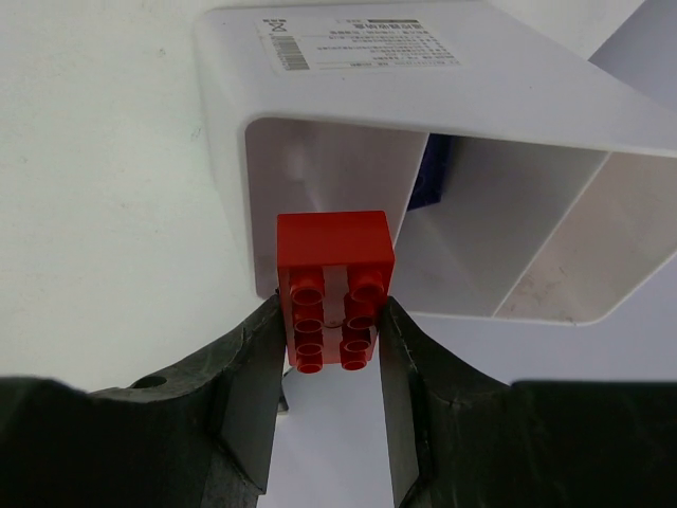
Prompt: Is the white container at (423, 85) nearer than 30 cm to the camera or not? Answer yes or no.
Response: yes

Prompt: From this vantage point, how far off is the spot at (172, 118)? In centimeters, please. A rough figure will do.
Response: 18 cm

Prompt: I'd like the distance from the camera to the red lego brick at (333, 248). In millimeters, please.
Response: 115 mm

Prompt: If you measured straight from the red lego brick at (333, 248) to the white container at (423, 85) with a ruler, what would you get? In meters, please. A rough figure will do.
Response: 0.06 m

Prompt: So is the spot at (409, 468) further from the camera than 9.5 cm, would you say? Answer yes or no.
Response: no

